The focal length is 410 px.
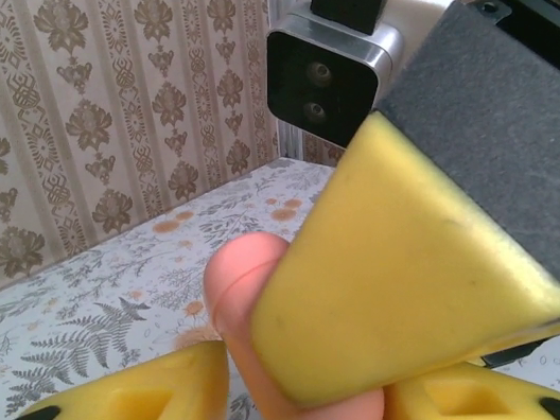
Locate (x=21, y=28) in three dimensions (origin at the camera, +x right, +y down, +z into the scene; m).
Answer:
(-0.314, -0.221, 0.503)

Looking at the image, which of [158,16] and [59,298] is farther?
[158,16]

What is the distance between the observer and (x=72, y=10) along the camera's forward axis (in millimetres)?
542

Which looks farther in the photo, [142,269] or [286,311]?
[142,269]

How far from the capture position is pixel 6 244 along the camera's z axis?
545 mm

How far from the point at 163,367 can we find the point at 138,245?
1.802ft

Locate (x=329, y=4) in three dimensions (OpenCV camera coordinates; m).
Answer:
(0.015, -0.064, 0.127)

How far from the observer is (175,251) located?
0.57 metres

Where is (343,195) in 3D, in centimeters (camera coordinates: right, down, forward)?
(0.8, -0.2, 5.0)

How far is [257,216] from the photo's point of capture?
2.131 feet

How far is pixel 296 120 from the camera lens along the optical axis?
6.22 inches

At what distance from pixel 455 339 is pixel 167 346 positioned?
1.343 feet

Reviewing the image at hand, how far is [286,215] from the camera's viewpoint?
646mm

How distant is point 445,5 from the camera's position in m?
0.12

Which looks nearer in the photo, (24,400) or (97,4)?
(24,400)

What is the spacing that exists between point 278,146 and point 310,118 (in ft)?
2.59

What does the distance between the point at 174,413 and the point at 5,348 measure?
1.505 ft

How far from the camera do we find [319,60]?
13.2cm

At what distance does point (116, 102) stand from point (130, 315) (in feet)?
1.08

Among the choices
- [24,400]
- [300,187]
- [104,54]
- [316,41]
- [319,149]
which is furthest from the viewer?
[319,149]

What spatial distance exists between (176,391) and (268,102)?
0.379 ft

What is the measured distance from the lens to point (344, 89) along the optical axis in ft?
0.45

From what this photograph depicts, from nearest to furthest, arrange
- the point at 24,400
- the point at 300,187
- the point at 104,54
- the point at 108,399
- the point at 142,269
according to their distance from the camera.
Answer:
the point at 108,399 → the point at 24,400 → the point at 142,269 → the point at 104,54 → the point at 300,187
